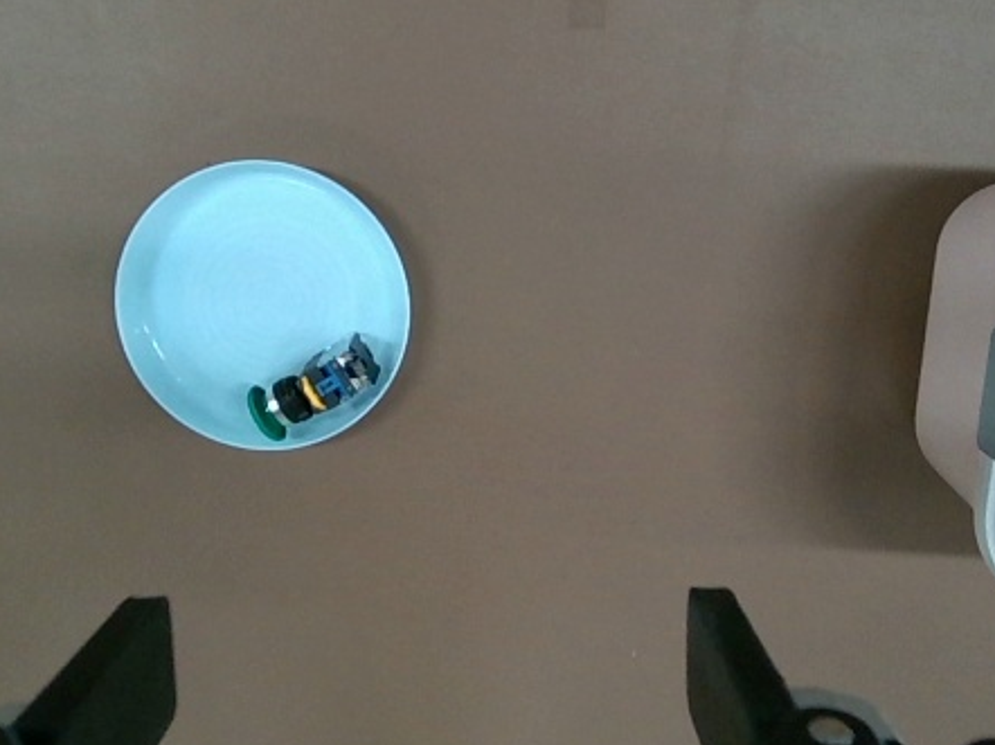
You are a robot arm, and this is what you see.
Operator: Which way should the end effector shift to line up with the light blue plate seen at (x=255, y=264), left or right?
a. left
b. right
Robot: a
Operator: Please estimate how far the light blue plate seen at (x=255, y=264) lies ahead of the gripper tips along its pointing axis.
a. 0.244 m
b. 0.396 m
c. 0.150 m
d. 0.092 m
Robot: b
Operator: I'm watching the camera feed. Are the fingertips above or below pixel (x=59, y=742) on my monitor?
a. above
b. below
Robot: a
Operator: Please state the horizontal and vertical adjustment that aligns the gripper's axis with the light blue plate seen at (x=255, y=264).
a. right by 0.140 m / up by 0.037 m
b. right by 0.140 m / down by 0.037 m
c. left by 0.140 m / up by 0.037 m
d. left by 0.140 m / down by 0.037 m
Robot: c
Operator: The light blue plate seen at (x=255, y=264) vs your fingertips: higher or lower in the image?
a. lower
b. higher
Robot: b
